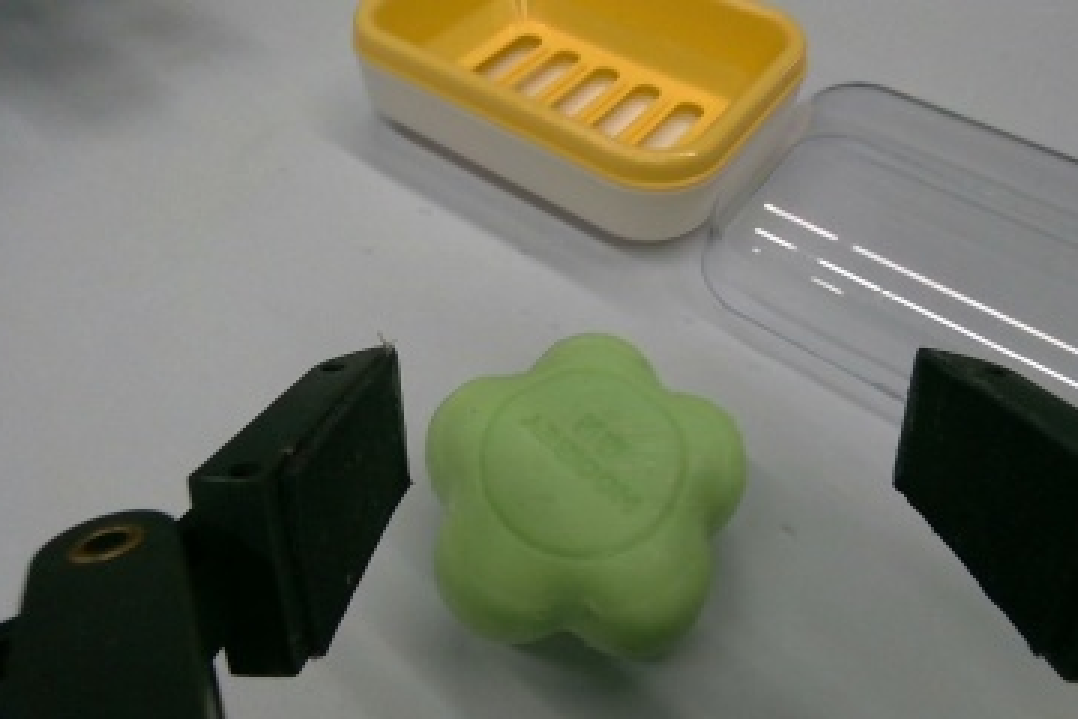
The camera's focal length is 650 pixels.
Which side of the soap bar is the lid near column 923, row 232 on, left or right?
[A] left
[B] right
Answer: B
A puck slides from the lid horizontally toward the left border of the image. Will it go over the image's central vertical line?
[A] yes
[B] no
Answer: A
